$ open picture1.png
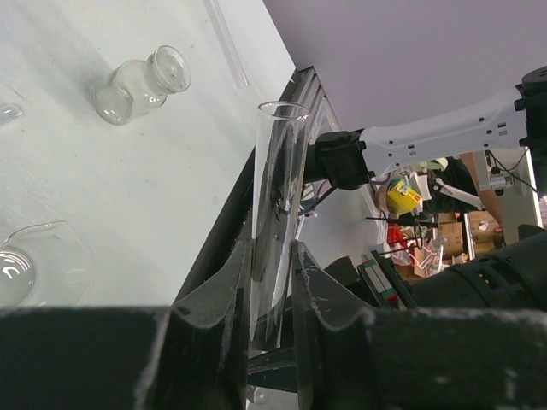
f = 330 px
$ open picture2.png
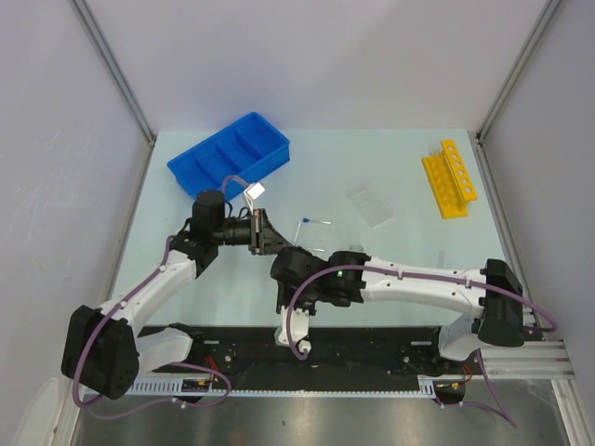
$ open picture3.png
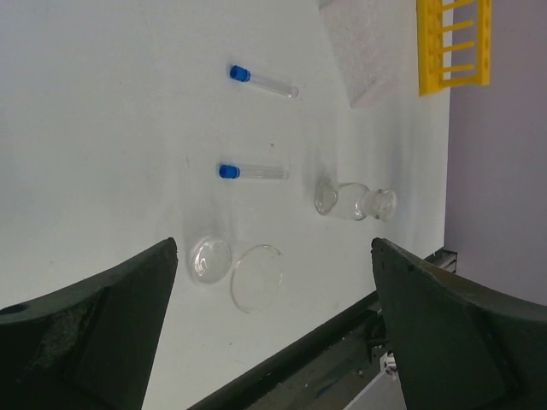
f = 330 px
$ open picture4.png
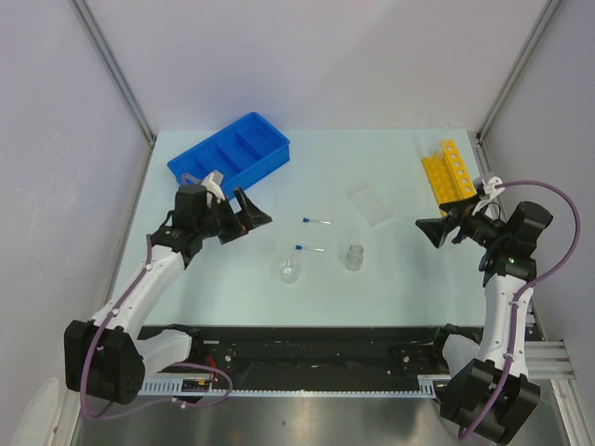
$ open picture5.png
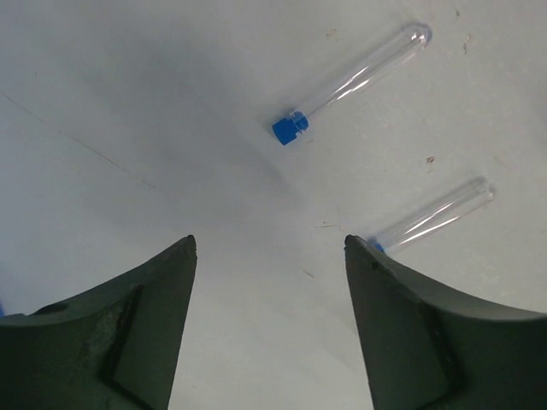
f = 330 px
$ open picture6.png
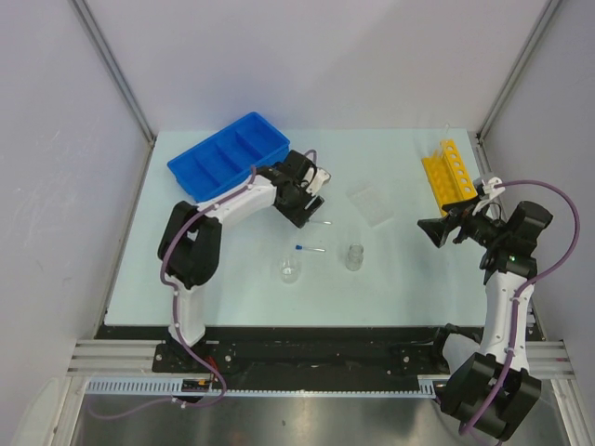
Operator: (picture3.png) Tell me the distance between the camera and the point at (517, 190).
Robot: Roughly 70.6 centimeters.
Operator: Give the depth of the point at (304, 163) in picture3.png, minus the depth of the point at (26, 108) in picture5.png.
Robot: 21.7 centimeters.
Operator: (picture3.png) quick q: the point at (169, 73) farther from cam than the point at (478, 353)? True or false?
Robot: True.
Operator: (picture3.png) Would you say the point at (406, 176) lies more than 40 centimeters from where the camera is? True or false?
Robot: True.
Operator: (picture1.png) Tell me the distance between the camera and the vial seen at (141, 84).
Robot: Roughly 28.2 centimeters.
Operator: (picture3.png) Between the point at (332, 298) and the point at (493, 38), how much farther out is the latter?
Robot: Roughly 21.0 centimeters.
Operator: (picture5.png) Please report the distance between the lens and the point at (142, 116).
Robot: Roughly 18.6 centimeters.
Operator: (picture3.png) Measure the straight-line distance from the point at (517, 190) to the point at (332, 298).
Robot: Roughly 51.9 centimeters.
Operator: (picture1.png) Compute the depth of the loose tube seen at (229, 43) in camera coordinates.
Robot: Roughly 50.9 centimeters.
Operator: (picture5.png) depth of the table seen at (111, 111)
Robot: Roughly 18.6 centimeters.
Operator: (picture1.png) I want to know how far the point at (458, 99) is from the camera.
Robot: Roughly 74.2 centimeters.
